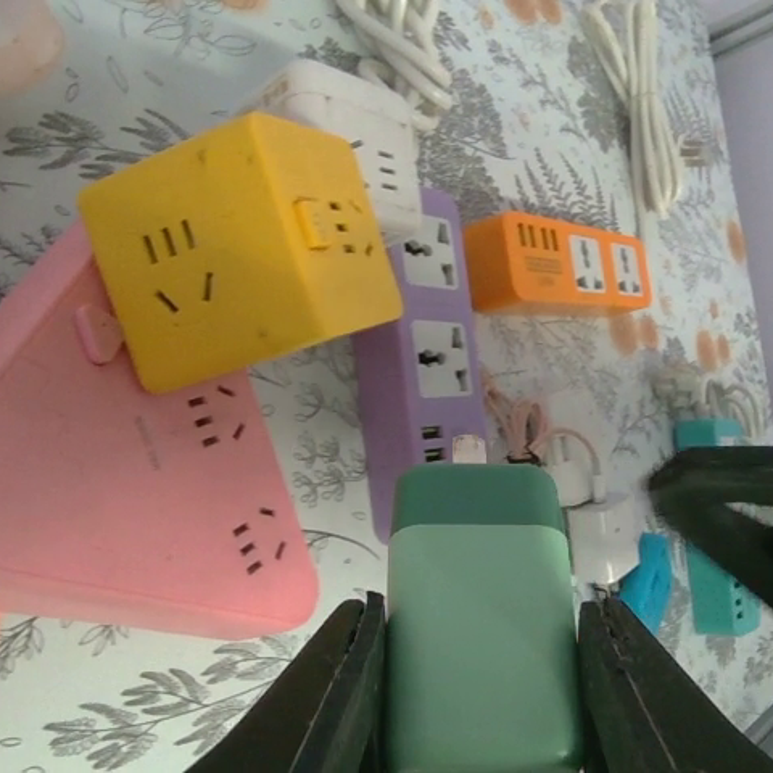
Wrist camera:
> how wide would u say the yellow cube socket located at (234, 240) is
0.078 meters
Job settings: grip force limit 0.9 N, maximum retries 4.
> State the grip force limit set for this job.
The grip force limit is 0.9 N.
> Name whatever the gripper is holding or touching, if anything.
a green block-like object
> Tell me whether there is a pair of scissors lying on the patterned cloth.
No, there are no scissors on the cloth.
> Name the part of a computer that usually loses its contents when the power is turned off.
RAM
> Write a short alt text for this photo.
Colourful power strips on a floral cloth
